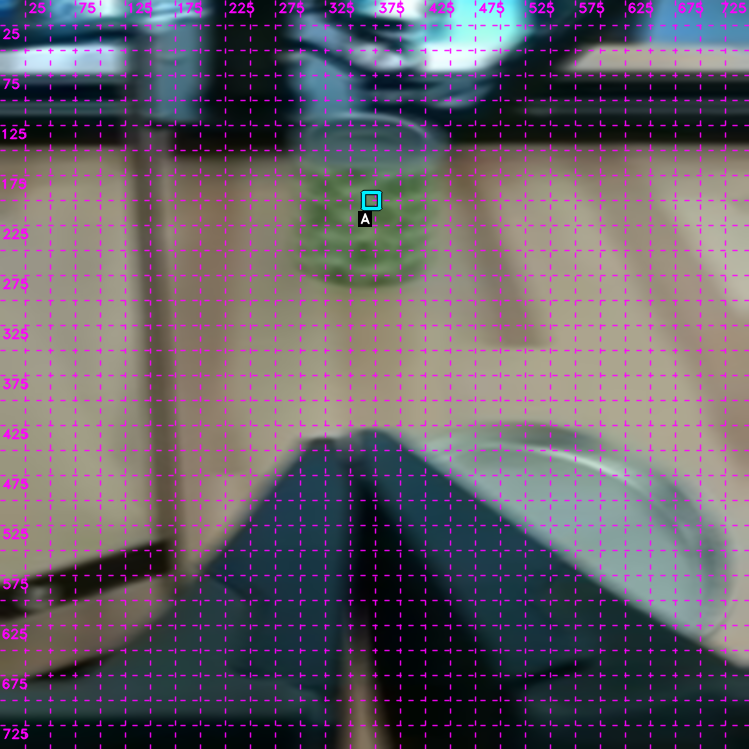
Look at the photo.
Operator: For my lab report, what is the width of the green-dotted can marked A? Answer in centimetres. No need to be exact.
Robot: About 6 cm.
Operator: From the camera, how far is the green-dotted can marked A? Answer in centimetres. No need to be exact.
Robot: About 45 cm.
